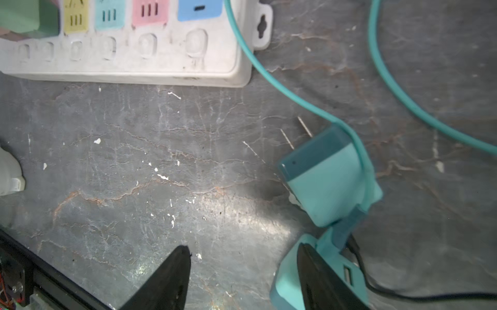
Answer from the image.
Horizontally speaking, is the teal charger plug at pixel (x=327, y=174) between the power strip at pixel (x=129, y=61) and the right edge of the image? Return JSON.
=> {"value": "yes"}
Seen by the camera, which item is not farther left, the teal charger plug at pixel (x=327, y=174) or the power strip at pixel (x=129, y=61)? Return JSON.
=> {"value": "the teal charger plug"}
